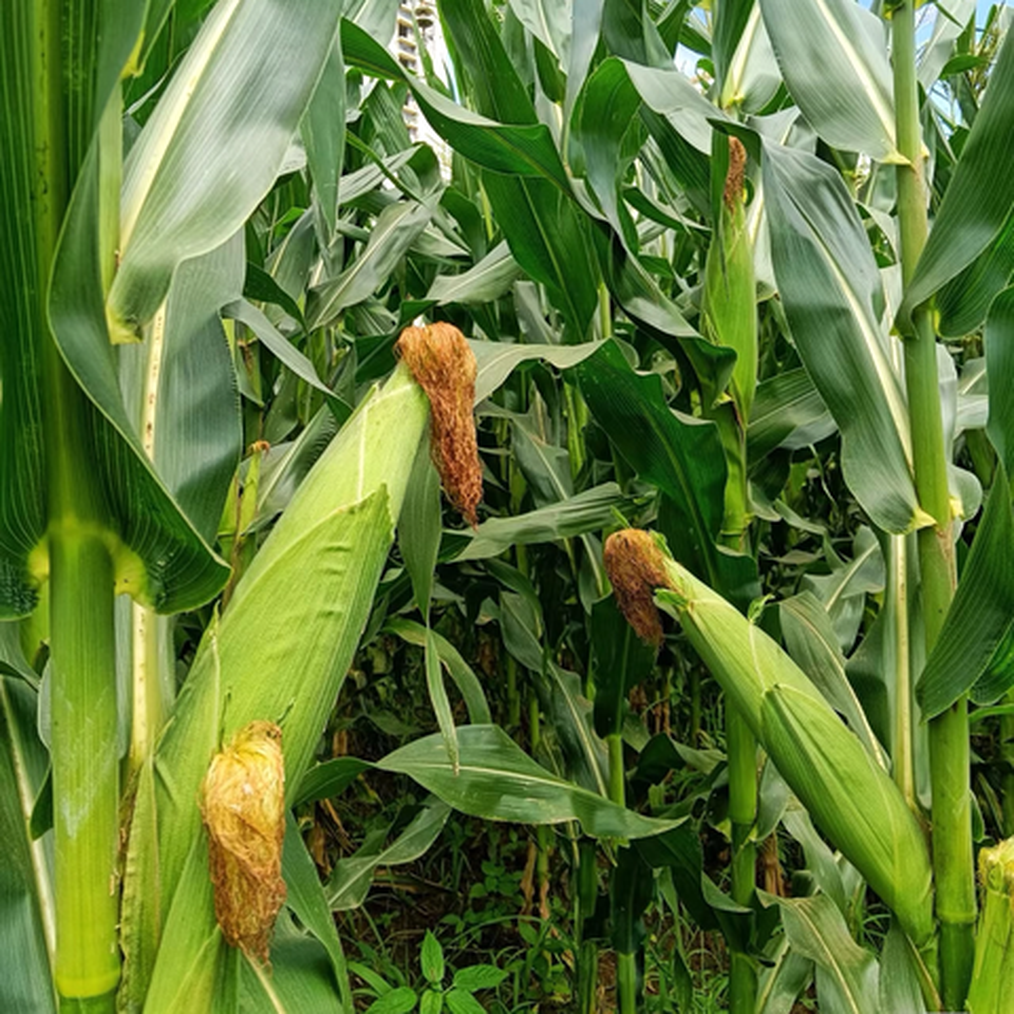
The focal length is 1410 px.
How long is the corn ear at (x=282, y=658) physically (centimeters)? 28.0 cm
